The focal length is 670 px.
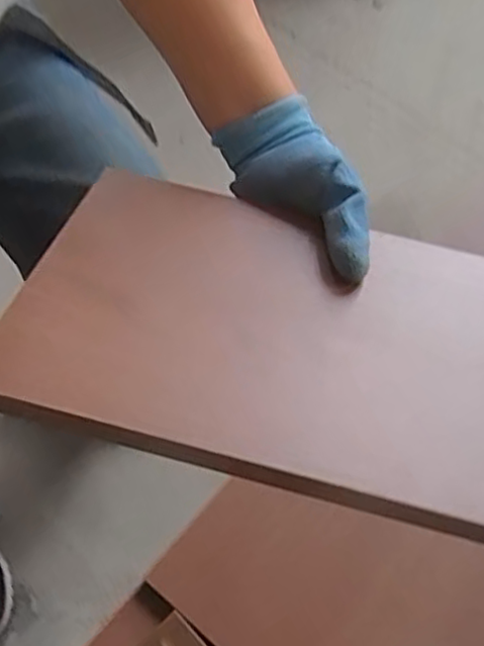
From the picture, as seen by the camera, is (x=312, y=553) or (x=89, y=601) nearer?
(x=312, y=553)

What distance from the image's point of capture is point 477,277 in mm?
413

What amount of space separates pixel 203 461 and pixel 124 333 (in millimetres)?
88

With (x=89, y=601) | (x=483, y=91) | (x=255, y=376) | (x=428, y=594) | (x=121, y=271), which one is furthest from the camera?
(x=483, y=91)

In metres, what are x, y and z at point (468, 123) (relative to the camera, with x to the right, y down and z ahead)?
(0.454, -0.398, 1.350)

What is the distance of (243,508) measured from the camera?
0.712 metres

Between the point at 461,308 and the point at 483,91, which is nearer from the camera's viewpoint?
the point at 461,308

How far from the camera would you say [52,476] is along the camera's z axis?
1011 mm

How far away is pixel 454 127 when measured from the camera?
4.428 feet

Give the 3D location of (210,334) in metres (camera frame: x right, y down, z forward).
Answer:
(-0.017, 0.006, 0.373)

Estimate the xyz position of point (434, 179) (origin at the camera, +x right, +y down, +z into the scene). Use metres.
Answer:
(0.386, -0.286, 1.343)

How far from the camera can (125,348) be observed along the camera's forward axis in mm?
356

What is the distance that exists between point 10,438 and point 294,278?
764 mm

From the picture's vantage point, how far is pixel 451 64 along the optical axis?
55.54 inches

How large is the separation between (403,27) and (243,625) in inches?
49.91

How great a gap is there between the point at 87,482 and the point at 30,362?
720 millimetres

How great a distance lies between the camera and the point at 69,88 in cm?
58.4

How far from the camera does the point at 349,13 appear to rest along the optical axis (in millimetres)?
1465

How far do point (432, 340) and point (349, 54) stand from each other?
119.7 cm

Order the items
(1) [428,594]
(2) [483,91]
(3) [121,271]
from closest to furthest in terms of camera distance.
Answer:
(3) [121,271] → (1) [428,594] → (2) [483,91]

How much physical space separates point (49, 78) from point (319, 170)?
0.277m

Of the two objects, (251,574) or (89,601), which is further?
(89,601)

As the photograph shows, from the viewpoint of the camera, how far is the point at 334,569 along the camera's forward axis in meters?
0.680
